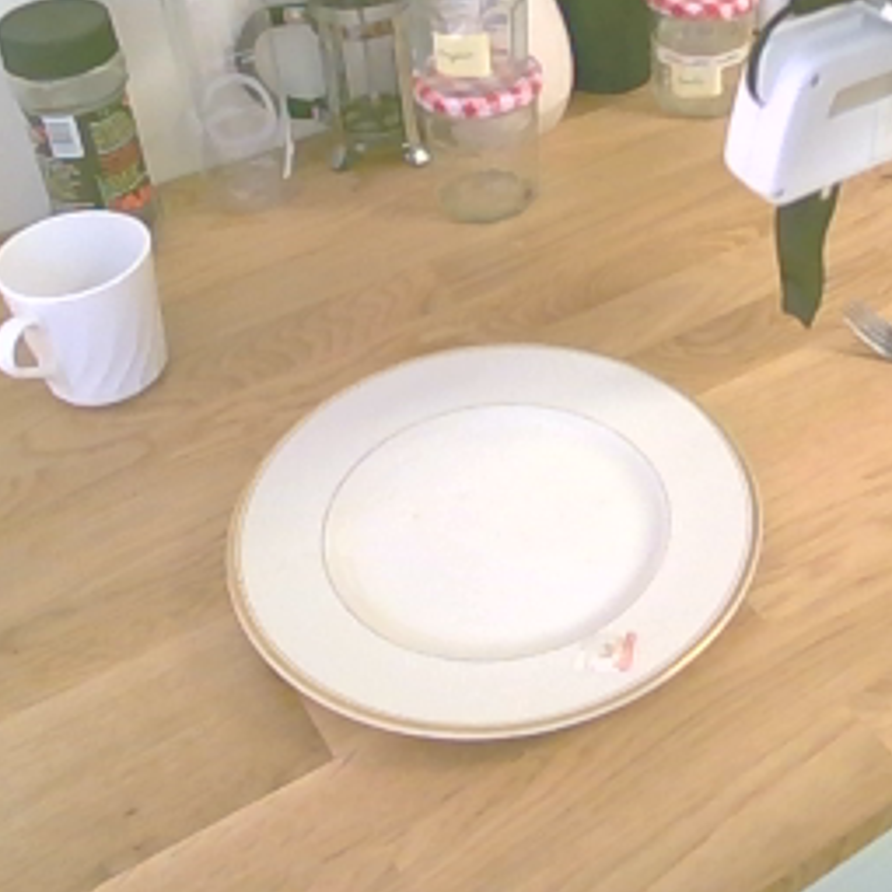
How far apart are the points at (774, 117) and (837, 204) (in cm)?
8.5
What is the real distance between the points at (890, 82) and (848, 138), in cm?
3.2
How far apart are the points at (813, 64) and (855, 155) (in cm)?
6.7
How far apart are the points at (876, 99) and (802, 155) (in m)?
0.04
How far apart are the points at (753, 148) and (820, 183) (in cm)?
4.4
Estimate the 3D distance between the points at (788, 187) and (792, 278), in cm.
8.9
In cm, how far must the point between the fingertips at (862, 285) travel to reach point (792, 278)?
5.6
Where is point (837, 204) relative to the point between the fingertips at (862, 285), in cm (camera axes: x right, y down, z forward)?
-2.5, -3.8, -7.3
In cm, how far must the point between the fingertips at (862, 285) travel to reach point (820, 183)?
11.7
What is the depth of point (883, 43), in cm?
59.7
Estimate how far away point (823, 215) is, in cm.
65.3
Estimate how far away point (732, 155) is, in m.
0.62
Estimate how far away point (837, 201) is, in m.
0.65
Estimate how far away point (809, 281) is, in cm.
67.8
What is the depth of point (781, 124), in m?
0.59
